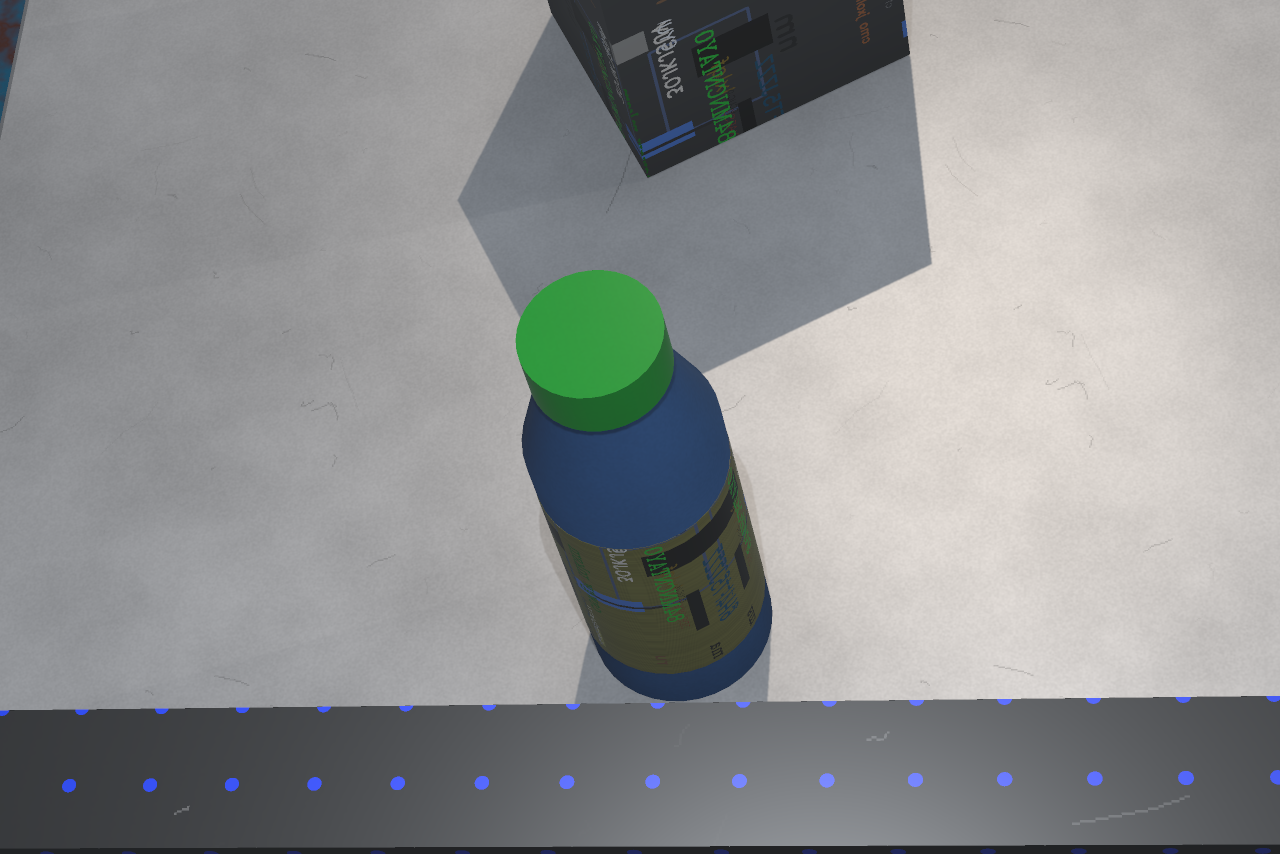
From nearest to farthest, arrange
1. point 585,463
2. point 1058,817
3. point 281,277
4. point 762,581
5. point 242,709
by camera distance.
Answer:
point 1058,817, point 242,709, point 585,463, point 762,581, point 281,277

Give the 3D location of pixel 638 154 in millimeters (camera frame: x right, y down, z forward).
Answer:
(0, -70, 754)

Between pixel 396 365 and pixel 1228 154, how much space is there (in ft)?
0.704

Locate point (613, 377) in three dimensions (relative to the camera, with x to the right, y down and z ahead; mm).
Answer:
(-5, -10, 579)

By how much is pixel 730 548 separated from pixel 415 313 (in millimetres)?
145

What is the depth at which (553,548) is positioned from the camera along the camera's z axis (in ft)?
2.323

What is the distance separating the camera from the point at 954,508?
0.696 m

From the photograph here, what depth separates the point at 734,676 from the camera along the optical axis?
68.0cm

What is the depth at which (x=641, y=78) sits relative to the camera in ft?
2.378

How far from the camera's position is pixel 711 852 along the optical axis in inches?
14.76

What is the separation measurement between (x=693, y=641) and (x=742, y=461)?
6.8 cm

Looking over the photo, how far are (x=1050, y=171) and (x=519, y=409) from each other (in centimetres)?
14.6

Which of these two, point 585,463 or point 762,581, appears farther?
point 762,581

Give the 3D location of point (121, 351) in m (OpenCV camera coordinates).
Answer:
(-0.133, -0.019, 0.757)

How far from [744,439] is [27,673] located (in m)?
0.183

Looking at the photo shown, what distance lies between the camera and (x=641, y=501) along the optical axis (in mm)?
604

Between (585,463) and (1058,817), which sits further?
(585,463)

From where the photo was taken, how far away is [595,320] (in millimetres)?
586

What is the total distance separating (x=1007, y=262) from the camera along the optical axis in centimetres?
72.9

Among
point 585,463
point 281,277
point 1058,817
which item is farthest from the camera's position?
point 281,277

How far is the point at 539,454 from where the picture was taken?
1.992 ft

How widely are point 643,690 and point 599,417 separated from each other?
11.7 centimetres
